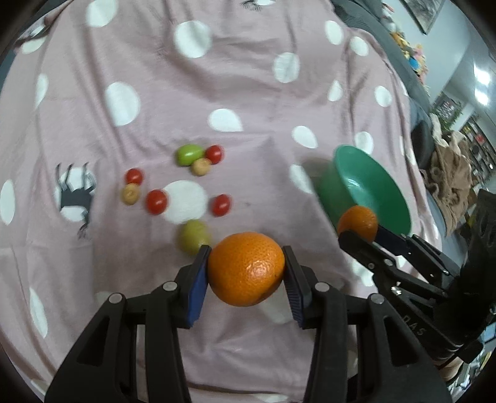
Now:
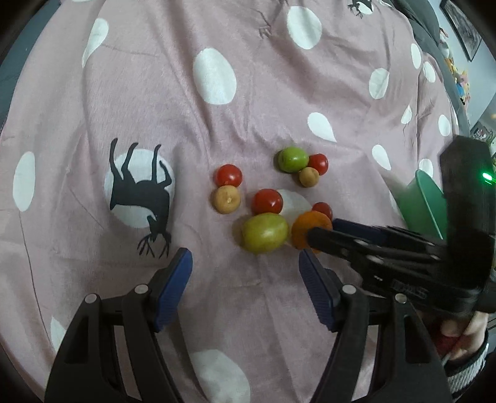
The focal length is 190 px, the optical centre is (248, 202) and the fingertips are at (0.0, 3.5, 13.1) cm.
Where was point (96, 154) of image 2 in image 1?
[49, 175]
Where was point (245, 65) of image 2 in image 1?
[146, 86]
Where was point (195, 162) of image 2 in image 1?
[106, 172]
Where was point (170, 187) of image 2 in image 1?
[94, 190]
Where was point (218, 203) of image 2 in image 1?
[124, 197]
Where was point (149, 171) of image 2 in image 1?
[81, 181]
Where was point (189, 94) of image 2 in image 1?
[105, 121]
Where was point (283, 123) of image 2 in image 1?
[178, 126]
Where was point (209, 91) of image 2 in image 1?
[115, 117]
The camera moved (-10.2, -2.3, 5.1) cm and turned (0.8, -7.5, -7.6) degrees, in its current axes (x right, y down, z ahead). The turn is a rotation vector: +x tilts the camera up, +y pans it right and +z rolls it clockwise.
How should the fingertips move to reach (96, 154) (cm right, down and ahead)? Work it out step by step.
Same point in image 1: (49, 175)
Lens distortion: too large to triangulate
Depth: about 12.2 cm
Right of the camera: about -13.2 cm
Down from the camera: about -4.2 cm
From the fingertips = (right, down, depth) - fingertips = (-13.2, -4.2, 12.2) - (0.0, 3.5, 13.1) = (-13.2, -7.7, -0.9) cm
Between the fingers? no
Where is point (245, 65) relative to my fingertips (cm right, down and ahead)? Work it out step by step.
Same point in image 1: (146, 86)
Lens distortion: too large to triangulate
Depth: about 20.0 cm
Right of the camera: about -0.4 cm
Down from the camera: about -17.7 cm
From the fingertips = (right, down, depth) - fingertips = (-0.4, -17.7, 20.0) - (0.0, 3.5, 13.1) = (-0.4, -21.2, 6.9) cm
Between the fingers? no
